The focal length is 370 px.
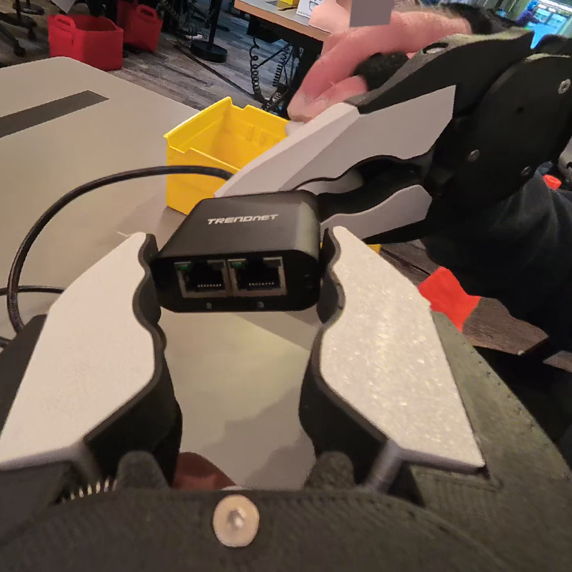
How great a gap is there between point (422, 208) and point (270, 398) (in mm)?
230

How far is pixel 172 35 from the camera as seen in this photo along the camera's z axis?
11.849 feet

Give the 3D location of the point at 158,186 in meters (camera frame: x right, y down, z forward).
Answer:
(-0.192, -0.149, 0.518)

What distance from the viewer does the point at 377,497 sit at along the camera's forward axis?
0.183 ft

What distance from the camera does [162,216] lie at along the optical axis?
0.476 m

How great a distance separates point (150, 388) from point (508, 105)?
175mm

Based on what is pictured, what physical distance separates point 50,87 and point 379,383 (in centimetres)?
81.1

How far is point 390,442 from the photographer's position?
0.067 metres

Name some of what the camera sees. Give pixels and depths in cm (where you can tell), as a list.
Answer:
- switch (241, 251): 10.7 cm
- black ethernet cord (25, 251)
- yellow bin (207, 151)

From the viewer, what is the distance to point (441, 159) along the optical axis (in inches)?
7.14

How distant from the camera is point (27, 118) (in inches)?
20.59

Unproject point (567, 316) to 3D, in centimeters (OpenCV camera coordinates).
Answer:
(25.0, 2.5, 37.9)

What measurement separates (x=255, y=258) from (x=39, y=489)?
0.237 ft

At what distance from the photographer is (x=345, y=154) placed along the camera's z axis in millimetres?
150

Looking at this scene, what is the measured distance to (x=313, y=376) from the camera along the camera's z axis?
76mm
